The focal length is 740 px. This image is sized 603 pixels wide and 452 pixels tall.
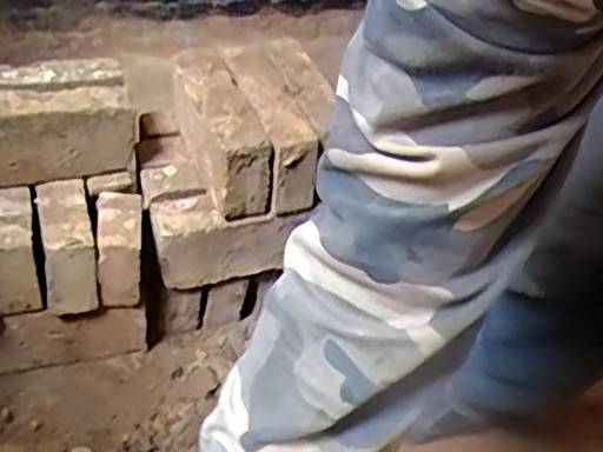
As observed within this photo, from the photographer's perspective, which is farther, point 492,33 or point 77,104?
point 77,104

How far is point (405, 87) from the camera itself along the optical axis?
0.979 feet

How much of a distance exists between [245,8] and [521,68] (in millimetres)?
1765

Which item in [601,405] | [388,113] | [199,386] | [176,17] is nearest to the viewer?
[388,113]

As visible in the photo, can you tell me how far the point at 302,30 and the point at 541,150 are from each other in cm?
182.7

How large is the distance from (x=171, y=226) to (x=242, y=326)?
228 millimetres

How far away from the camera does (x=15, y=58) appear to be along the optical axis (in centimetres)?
208.3

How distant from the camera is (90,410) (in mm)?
955

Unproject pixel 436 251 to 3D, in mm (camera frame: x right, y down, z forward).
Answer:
(59, 11, 327)

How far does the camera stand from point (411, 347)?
344mm

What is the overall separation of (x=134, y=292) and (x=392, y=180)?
668 mm

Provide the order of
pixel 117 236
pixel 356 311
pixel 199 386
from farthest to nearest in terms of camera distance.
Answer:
pixel 199 386 → pixel 117 236 → pixel 356 311

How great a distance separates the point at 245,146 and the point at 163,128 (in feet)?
0.897

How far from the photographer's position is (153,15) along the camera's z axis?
190.6 cm

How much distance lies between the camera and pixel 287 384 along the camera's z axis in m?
0.373

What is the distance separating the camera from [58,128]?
0.917 m

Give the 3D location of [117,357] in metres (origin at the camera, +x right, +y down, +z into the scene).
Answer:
(-0.260, 0.185, 1.027)

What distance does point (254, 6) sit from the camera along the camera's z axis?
6.419 ft

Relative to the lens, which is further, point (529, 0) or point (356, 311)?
point (356, 311)

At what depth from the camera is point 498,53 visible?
27.1cm

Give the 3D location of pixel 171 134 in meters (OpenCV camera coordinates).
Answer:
(-0.191, -0.134, 1.072)

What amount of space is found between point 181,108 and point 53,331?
0.370 meters

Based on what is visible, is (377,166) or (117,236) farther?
(117,236)
